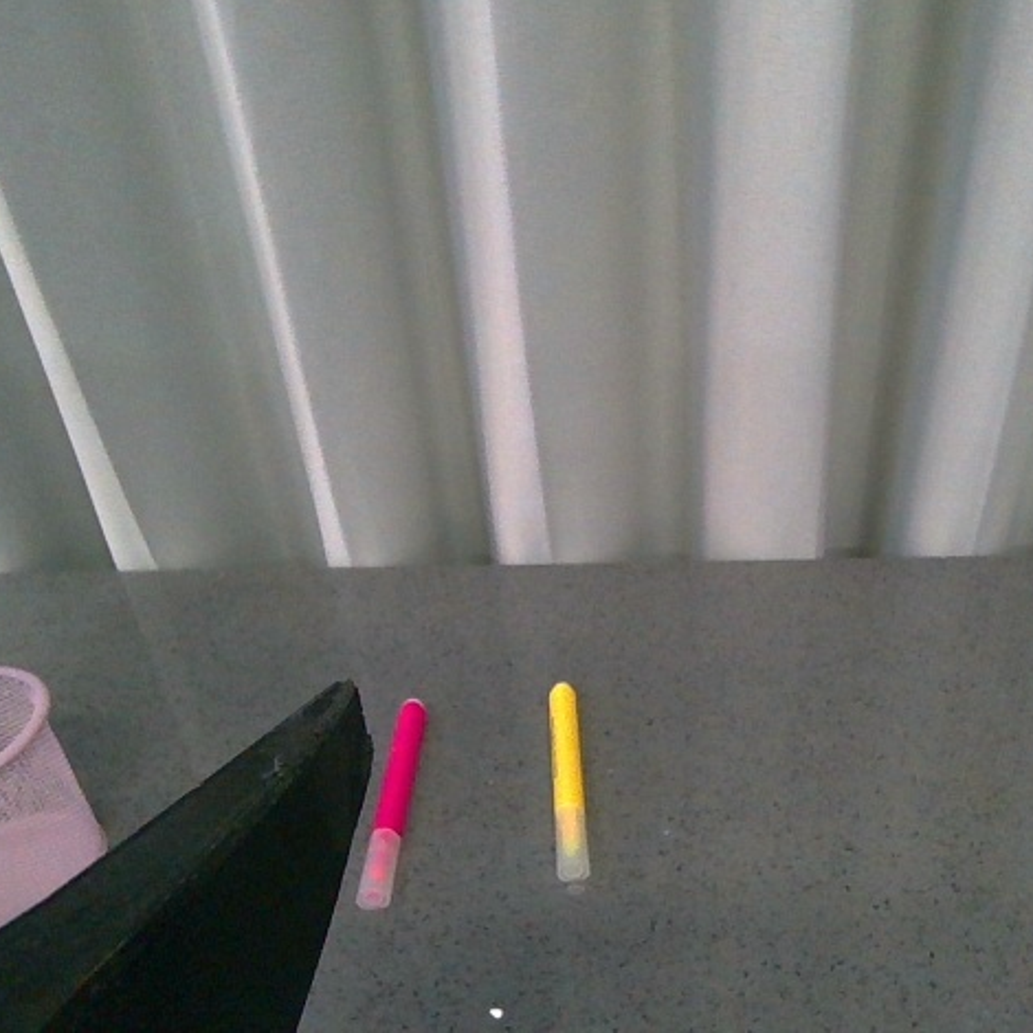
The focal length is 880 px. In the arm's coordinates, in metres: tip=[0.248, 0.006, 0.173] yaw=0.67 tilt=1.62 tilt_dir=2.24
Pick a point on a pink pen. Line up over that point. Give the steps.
Pink pen: at (392, 812)
Spot straight below the gripper: below the picture
Offset right in the picture ≈ -0.142 m
Offset up in the picture ≈ 0.248 m
Picture right, in the arm's axes = (cos(yaw), sin(yaw)) = (cos(0.67), sin(0.67)) = (0.784, 0.621)
Picture up, in the arm's axes = (-sin(yaw), cos(yaw)) = (-0.621, 0.784)
Move = offset right · picture right + offset up · picture up = -0.142 · (0.784, 0.621) + 0.248 · (-0.621, 0.784) = (-0.265, 0.106) m
Target = tip + move = (0.248, 0.006) + (-0.265, 0.106) = (-0.017, 0.112) m
Length of the move = √((-0.265)² + 0.106²) = 0.285 m
Already lined up (within 0.02 m)? 0.285 ≥ 0.02, so no
